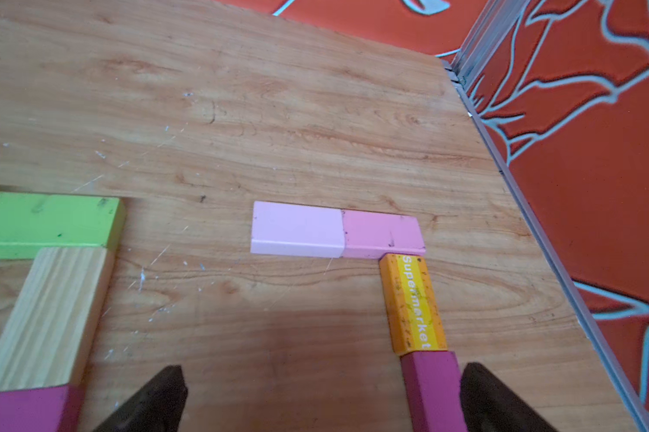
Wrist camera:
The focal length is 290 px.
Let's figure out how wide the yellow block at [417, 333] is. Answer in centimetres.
3.2 centimetres

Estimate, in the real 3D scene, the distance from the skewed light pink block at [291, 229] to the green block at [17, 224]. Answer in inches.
5.6 inches

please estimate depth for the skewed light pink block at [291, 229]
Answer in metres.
0.187 metres

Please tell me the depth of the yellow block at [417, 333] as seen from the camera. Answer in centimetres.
17.0 centimetres

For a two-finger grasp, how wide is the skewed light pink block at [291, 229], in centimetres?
3.2 centimetres

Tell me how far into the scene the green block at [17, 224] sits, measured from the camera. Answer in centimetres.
15.0 centimetres

